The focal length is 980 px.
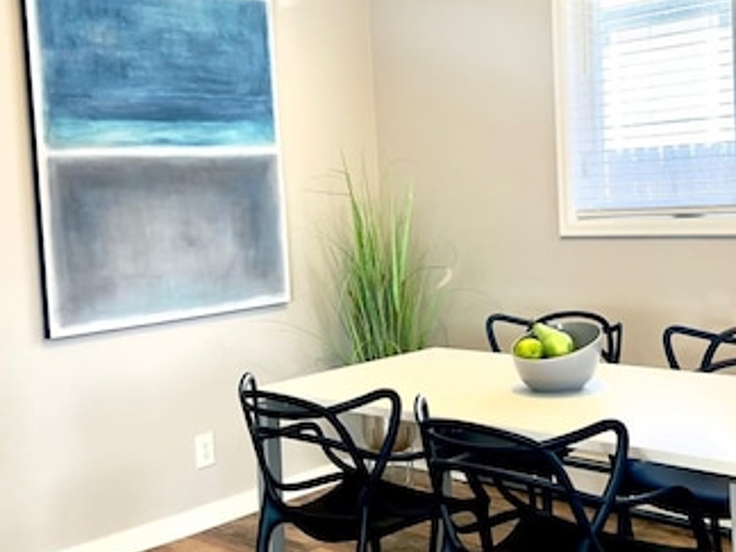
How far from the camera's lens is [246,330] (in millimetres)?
4022

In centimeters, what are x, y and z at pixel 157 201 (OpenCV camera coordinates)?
(-76, -28, 368)

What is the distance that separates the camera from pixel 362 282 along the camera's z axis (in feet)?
13.1

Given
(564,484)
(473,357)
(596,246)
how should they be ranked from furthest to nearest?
(596,246) → (473,357) → (564,484)

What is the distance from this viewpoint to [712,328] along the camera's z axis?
3.30 metres

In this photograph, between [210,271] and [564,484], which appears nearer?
[564,484]

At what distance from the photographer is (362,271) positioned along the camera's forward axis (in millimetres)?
4002

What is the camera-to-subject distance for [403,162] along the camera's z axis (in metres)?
4.38

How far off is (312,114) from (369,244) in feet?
2.07

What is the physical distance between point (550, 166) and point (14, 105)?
192cm

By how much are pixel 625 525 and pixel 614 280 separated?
152 cm

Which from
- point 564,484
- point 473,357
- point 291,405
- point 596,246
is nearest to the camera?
point 564,484

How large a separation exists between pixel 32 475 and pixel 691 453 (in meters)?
2.41

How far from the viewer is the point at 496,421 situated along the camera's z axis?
2.18 metres

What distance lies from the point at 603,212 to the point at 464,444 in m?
1.92

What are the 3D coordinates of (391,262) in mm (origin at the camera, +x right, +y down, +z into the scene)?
(105, -59, 4149)

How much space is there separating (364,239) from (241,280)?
1.69 feet

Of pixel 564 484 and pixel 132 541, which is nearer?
pixel 564 484

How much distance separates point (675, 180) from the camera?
3.39m

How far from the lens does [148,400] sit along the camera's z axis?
148 inches

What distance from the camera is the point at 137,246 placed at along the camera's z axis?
364cm

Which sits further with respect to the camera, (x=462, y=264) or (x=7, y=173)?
(x=462, y=264)

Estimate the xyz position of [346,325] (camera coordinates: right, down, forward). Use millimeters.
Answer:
(-86, 213, 4295)
